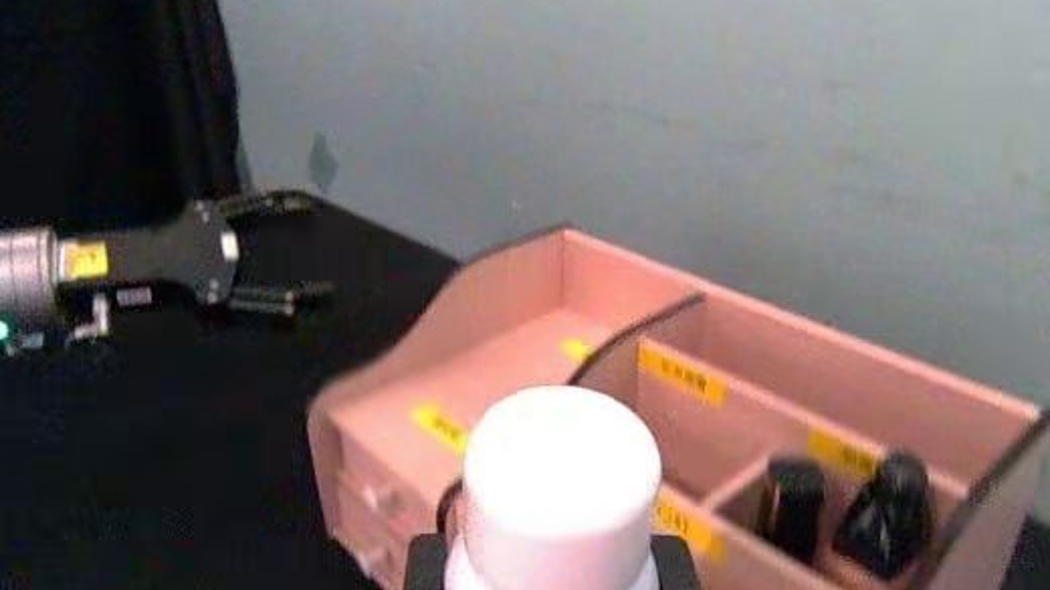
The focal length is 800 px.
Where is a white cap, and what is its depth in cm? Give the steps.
Pixel: (560, 463)
Opposite edges: (468, 497), (654, 502)
Apparent size = √((654 - 468)² + (502 - 497)²) = 186 px
Real size ≈ 2.9 cm
Depth = focal length · real size / apparent size = 800 · 2.9 / 186 = 12.5 cm
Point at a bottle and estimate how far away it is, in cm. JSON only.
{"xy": [550, 570], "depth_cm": 12.2}
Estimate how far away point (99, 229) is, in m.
1.000
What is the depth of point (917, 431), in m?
0.347
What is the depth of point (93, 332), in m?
0.428
